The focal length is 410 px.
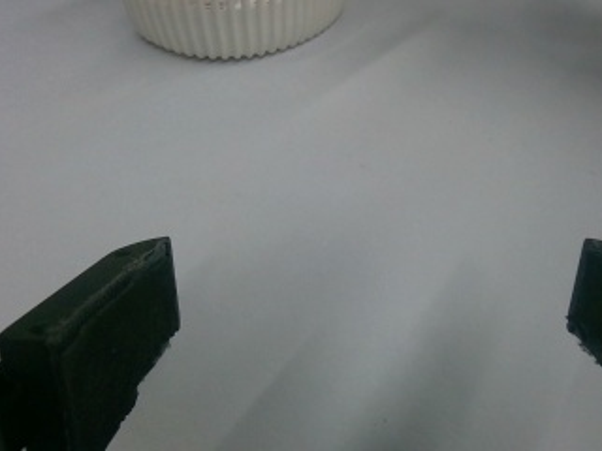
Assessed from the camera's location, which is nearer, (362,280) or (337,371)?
(337,371)

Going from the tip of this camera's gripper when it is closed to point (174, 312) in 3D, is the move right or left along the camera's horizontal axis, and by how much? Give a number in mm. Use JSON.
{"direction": "left", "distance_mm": 47}

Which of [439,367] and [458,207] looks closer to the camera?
[439,367]

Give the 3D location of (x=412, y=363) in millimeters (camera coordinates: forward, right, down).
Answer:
(136, 38, 47)

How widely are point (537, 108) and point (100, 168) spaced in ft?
0.761

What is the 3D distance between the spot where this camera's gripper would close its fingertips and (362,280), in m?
0.046

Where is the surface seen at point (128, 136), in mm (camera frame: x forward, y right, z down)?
(207, -84, -44)

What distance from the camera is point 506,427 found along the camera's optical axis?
122mm

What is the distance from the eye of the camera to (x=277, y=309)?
0.149m

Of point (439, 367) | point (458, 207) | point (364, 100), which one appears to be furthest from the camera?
point (364, 100)

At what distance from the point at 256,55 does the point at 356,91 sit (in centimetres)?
6.8

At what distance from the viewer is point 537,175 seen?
0.624 ft

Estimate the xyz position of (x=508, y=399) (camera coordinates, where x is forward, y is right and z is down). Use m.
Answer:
(0.128, 0.068, 0.057)

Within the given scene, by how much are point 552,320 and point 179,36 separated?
0.234 meters

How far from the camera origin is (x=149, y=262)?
0.269 feet

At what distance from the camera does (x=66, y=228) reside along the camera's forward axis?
0.566ft

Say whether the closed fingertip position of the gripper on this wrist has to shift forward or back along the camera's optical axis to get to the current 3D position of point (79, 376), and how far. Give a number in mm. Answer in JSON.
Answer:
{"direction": "back", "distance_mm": 50}

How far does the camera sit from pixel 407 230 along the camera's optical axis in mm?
170

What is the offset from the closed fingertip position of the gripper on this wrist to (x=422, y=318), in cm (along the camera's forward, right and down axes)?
(3.3, 2.5, 2.6)

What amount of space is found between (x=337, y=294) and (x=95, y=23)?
0.810 feet

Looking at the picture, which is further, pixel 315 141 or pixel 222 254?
pixel 315 141

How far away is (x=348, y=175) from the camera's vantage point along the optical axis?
0.190 meters

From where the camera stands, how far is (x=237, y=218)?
17.4 centimetres

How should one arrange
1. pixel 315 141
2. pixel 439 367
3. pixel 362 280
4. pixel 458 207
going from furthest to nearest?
1. pixel 315 141
2. pixel 458 207
3. pixel 362 280
4. pixel 439 367

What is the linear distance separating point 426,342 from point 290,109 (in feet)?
0.457

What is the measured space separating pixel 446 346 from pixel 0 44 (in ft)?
0.985

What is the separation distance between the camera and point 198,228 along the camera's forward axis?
172mm
